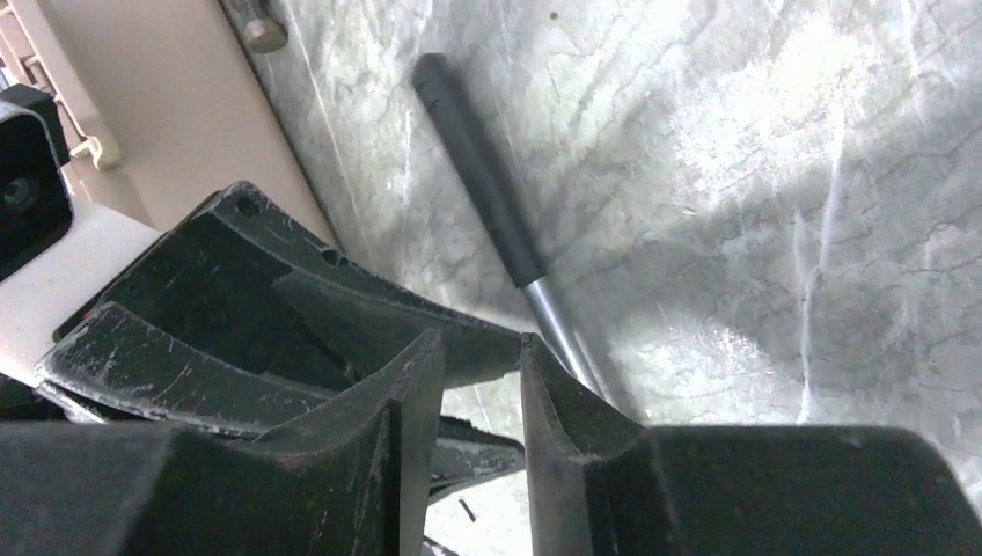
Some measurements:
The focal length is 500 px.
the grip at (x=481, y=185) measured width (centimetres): 1.4
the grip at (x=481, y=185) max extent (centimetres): 8.6
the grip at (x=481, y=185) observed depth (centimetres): 17.1
